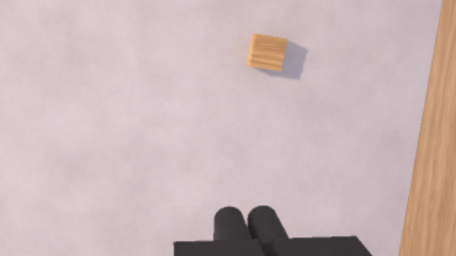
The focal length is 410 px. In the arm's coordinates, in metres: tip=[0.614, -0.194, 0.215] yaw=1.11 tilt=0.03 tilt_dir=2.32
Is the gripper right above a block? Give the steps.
Block: at (266, 52)
Where the gripper would land: (188, 85)
Offset right in the picture: about 0.063 m
Offset up in the picture: about 0.027 m
Picture right, in the arm's axes = (cos(yaw), sin(yaw)) = (cos(1.11), sin(1.11)) = (0.445, 0.896)
Picture up, in the arm's axes = (-sin(yaw), cos(yaw)) = (-0.896, 0.445)
Move = offset right * picture right + offset up * picture up = 0.063 * (0.445, 0.896) + 0.027 * (-0.896, 0.445) = (0.004, 0.068) m
Goal = tip + move = (0.614, -0.194) + (0.004, 0.068) = (0.618, -0.126) m
Distance to move = sqrt(0.004^2 + 0.068^2) = 0.068 m
Lined up (within 0.02 m)? 0.068 >= 0.02, so no
